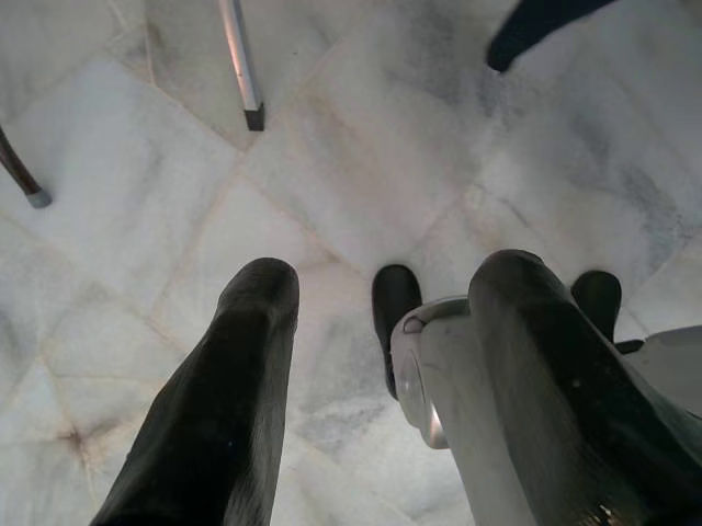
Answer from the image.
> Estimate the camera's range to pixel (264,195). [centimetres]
61.8 cm
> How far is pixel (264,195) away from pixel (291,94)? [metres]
0.144 m
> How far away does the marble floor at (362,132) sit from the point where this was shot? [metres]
0.609 m
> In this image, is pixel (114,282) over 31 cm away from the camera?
yes
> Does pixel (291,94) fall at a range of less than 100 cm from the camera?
yes
